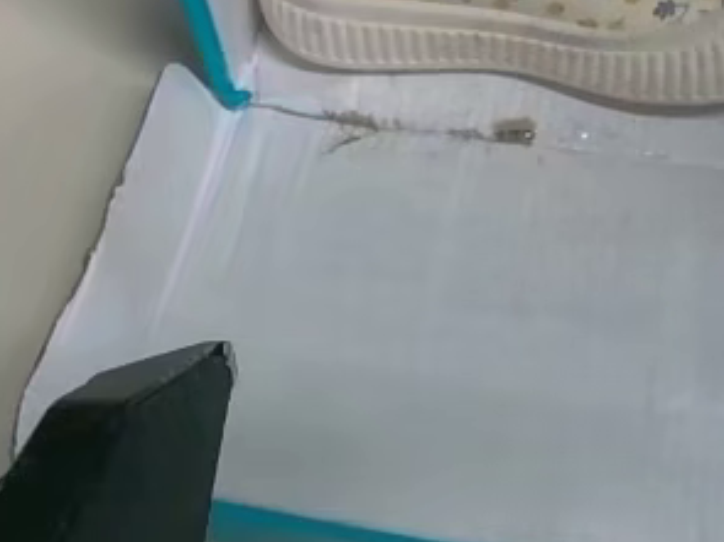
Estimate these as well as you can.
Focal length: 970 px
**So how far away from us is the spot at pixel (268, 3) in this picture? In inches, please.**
The depth is 10.9 inches.

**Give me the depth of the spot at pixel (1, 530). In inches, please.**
About 2.7 inches from the camera.

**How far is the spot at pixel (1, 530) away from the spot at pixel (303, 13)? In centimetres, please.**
Somewhere around 22.3 centimetres.

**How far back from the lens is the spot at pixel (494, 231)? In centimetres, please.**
26.7 centimetres.

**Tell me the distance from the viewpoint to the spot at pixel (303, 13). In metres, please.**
Roughly 0.273 metres.

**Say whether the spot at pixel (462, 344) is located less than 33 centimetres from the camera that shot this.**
Yes

